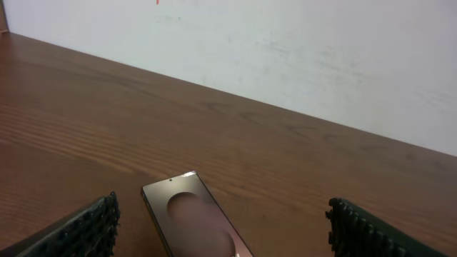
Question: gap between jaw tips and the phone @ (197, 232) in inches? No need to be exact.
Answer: 7 inches.

